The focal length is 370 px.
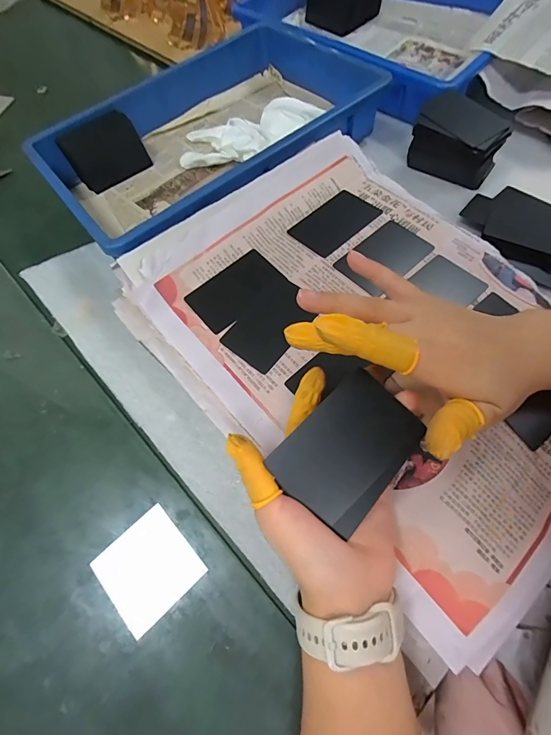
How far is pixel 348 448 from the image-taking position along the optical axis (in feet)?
0.997

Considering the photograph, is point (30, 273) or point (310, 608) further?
point (30, 273)

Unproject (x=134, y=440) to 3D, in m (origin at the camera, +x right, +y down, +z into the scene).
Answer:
(-0.125, 0.065, 0.327)

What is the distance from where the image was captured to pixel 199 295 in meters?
0.343

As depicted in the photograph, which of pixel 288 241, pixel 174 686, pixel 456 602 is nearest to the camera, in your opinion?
pixel 456 602

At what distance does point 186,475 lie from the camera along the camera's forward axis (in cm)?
31.0

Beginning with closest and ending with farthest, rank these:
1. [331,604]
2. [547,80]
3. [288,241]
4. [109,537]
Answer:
[331,604]
[109,537]
[288,241]
[547,80]

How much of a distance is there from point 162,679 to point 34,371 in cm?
28.4

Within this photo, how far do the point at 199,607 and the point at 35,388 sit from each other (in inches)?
9.76

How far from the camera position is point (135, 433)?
33.0 cm

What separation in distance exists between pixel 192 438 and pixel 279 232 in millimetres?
215

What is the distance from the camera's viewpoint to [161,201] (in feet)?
1.466

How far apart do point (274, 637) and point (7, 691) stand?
0.182 m

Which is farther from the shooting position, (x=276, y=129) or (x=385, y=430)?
(x=276, y=129)

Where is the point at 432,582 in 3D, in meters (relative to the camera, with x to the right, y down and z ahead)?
(0.099, 0.136, 0.232)

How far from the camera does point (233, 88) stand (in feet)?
1.718

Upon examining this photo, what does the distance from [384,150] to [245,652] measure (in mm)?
537

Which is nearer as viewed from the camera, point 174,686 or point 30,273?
point 174,686

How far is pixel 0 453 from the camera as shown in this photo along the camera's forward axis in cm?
32.1

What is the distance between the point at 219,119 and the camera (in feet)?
1.669

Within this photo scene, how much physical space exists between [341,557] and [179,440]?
179mm

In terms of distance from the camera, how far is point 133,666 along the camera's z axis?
255mm

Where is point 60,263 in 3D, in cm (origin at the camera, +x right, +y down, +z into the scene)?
(-23.3, -11.3, 39.7)
